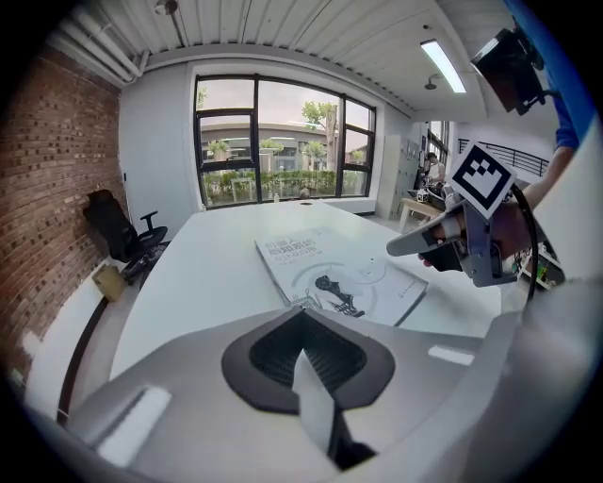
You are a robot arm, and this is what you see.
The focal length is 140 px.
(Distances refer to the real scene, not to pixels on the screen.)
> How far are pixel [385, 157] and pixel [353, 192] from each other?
1.07 m
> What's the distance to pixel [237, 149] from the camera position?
1.89 m
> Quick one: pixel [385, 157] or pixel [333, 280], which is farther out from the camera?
pixel [385, 157]
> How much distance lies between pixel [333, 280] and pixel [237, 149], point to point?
2.46 m
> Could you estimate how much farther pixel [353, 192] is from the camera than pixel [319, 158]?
0.64 m
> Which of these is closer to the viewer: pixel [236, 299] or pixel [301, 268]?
pixel [236, 299]
